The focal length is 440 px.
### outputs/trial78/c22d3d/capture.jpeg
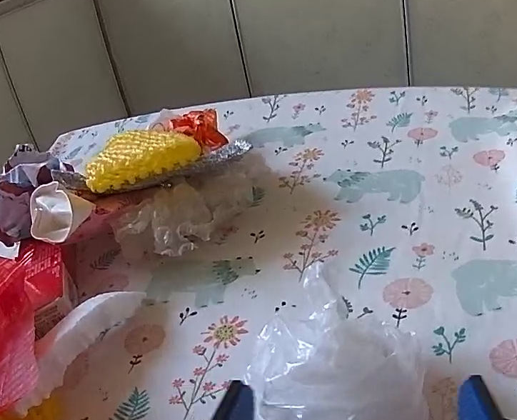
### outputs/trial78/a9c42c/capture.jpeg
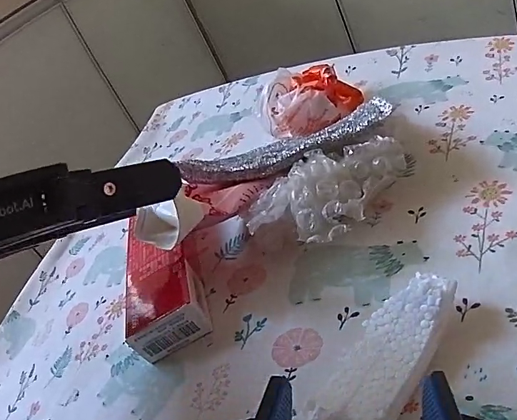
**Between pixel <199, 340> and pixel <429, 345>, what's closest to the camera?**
pixel <429, 345>

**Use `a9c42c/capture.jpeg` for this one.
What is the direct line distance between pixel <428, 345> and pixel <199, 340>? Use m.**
0.115

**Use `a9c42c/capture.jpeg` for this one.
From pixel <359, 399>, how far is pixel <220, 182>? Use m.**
0.137

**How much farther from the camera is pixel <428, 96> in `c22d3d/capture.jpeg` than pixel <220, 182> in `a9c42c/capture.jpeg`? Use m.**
0.117

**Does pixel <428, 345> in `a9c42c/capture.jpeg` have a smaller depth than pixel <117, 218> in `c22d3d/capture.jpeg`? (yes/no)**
yes

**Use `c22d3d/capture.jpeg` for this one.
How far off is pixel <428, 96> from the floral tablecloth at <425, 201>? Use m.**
0.147

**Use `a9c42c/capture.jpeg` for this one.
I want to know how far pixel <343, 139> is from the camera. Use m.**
0.221

